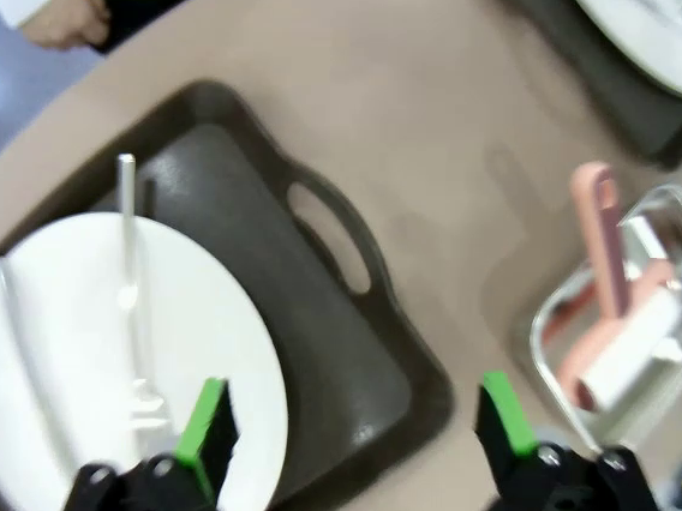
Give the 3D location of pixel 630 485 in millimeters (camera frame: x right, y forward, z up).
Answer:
(66, 74, -52)

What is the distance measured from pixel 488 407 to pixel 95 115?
0.334m

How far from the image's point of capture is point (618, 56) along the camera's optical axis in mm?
332

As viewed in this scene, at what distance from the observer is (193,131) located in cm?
29.2

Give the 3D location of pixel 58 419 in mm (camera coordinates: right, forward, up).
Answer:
(-202, 249, -115)

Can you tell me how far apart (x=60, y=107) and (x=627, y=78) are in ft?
1.666

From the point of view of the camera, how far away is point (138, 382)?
259 mm

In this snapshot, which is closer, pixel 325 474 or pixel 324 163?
pixel 325 474

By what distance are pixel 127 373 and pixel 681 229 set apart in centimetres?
42.4

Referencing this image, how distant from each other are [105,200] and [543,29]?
15.41 inches

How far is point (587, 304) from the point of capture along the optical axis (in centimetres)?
29.6

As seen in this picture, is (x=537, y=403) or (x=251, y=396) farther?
(x=537, y=403)

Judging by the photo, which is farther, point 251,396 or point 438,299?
point 438,299

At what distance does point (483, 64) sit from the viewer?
31.8 cm

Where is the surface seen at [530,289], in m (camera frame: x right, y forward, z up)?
(0.138, 0.298, -0.025)

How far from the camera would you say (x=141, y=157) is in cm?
28.2

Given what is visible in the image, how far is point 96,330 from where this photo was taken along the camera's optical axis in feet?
0.856

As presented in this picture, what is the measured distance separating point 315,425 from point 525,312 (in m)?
0.168

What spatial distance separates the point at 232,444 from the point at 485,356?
212 millimetres

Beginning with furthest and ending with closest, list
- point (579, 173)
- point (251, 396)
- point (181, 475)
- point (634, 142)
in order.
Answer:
point (634, 142) → point (251, 396) → point (579, 173) → point (181, 475)

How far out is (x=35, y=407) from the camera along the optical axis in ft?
0.825

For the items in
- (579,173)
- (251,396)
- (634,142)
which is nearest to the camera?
(579,173)

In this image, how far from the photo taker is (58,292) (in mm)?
259
